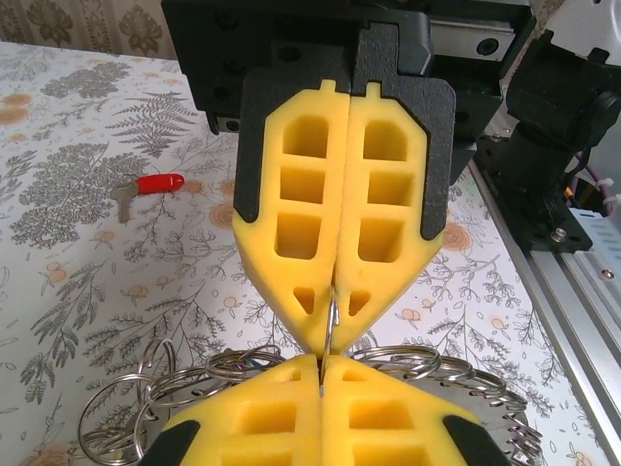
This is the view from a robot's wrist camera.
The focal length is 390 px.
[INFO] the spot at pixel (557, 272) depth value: 34.3 centimeters
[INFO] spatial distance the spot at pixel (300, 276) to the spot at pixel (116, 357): 21.0 centimeters
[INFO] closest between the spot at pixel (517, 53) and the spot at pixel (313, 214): the spot at pixel (313, 214)
